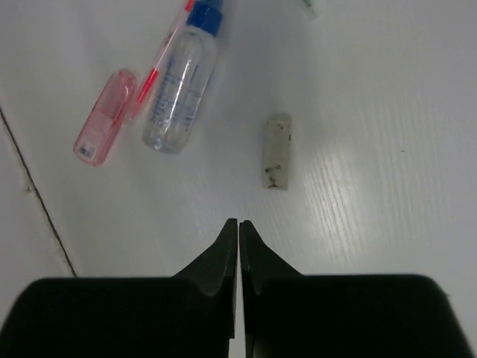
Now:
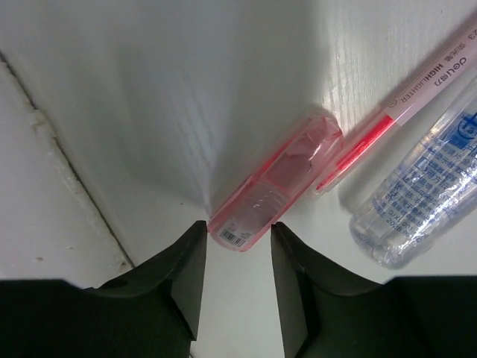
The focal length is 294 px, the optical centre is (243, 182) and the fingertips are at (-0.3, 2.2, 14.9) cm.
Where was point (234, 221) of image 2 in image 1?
[84, 138]
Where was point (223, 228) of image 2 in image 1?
[79, 145]
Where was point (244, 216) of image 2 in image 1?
[89, 135]
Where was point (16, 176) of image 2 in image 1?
out of view
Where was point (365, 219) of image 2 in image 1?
[149, 128]
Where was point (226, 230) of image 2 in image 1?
[81, 146]
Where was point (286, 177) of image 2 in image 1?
[108, 107]
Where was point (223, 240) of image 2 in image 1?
[80, 154]
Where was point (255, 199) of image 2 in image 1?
[93, 123]
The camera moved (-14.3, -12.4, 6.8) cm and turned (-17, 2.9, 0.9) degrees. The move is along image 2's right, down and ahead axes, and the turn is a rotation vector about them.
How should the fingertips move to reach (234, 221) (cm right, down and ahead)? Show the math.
Same point in image 1: (84, 138)
Lens distortion: small
Corrected for the turn = (84, 138) rotated by (17, -2.9, -0.9) degrees = (46, 42)
Shift in x = 46 - 234 = -188 px
Pixels from centre = 46 - 243 = -197 px
Depth = (focal length * move right - pixels from centre * move ahead) / shift = (294 * (-14.3) - (-197) * 6.8) / (-188) = (-4204.2 - (-1339.6)) / (-188) = -2864.6 / (-188) = 15.2 cm
Right of the camera = (x - centre x) * depth / focal length = (234 - 243) * 15.2 / 294 = -0.5 cm
Down from the camera = (y - centre y) * depth / focal length = (221 - 182) * 15.2 / 294 = 2.0 cm
Offset = (right, down, depth) - fingertips = (-0.5, 2.0, 15.2) - (-0.3, 2.2, 14.9) = (-0.2, -0.2, 0.3) cm
Between the fingers? yes
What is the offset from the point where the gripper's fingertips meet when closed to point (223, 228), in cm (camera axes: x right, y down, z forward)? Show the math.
Same point in image 1: (79, 145)
Lens distortion: small
Corrected for the turn = (79, 145) rotated by (17, -2.9, -0.9) degrees = (42, 50)
Shift in x = 42 - 223 = -181 px
Pixels from centre = 42 - 243 = -201 px
Depth = (focal length * move right - pixels from centre * move ahead) / shift = (294 * (-14.3) - (-201) * 6.8) / (-181) = (-4204.2 - (-1366.8)) / (-181) = -2837.4 / (-181) = 15.7 cm
Right of the camera = (x - centre x) * depth / focal length = (223 - 243) * 15.7 / 294 = -1.1 cm
Down from the camera = (y - centre y) * depth / focal length = (228 - 182) * 15.7 / 294 = 2.5 cm
Offset = (right, down, depth) - fingertips = (-1.1, 2.5, 15.7) - (-0.3, 2.2, 14.9) = (-0.8, 0.3, 0.8) cm
Between the fingers? yes
